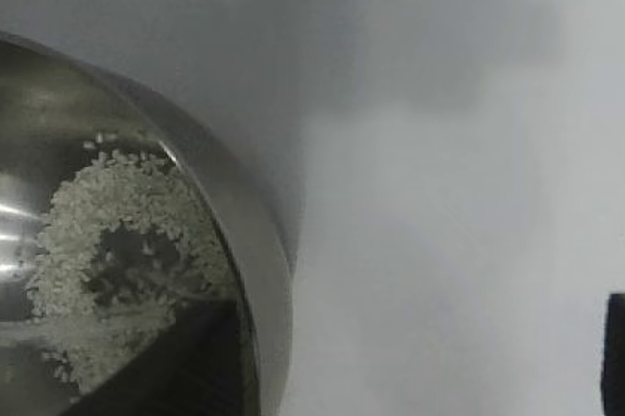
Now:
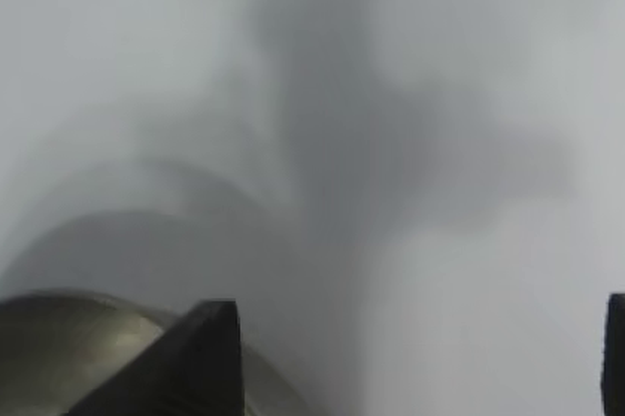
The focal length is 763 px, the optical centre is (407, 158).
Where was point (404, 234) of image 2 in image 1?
[354, 2]
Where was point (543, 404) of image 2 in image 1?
[489, 183]
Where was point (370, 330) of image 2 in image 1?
[313, 103]
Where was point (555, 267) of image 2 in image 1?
[514, 43]
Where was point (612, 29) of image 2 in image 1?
out of view
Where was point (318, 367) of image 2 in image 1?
[257, 139]
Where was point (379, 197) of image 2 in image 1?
out of view
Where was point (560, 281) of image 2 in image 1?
[518, 58]
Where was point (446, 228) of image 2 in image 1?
out of view
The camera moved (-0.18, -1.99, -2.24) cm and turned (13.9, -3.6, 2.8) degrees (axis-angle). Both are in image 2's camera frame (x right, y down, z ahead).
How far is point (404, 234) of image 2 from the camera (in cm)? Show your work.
Same point in image 1: (354, 2)
Lens distortion: small
Without the rotation = (354, 2) rotated by (-13.9, 3.6, -2.8) degrees = (400, 191)
Parallax in y = 191 - 234 = -43 px
Pixels from centre = 191 - 158 = 33 px
Depth = (focal length * move down - pixels from centre * move ahead) / parallax = (763 * (-1.99) - 33 * (-2.24)) / (-43) = (-1518.37 - (-73.92)) / (-43) = -1444.45 / (-43) = 33.6 cm
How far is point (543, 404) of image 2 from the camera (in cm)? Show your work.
Same point in image 1: (489, 183)
Lens distortion: small
Without the rotation = (489, 183) rotated by (-13.9, 3.6, -2.8) degrees = (548, 369)
Parallax in y = 369 - 404 = -35 px
Pixels from centre = 369 - 158 = 211 px
Depth = (focal length * move down - pixels from centre * move ahead) / parallax = (763 * (-1.99) - 211 * (-2.24)) / (-35) = (-1518.37 - (-472.64)) / (-35) = -1045.73 / (-35) = 29.9 cm
